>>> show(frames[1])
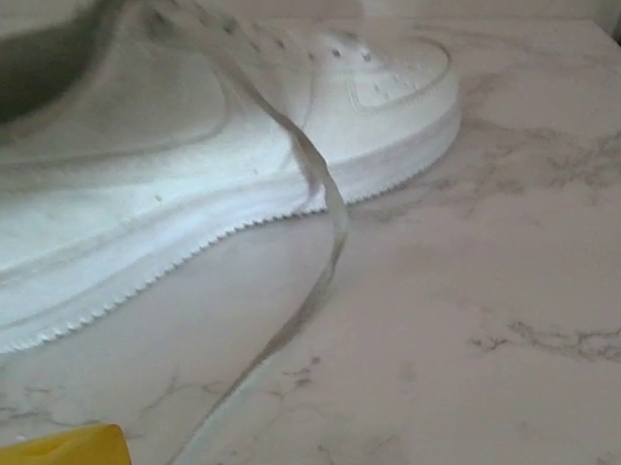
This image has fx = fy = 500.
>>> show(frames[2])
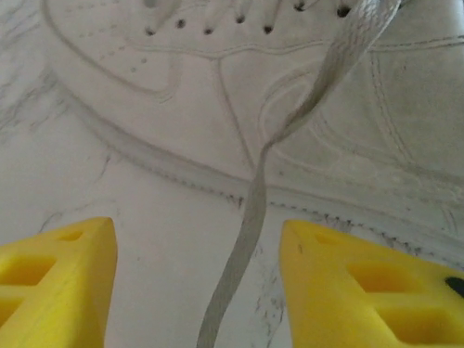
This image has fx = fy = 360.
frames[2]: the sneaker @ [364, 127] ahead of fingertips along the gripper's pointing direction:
0.9 inches.
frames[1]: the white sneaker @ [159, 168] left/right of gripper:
Left.
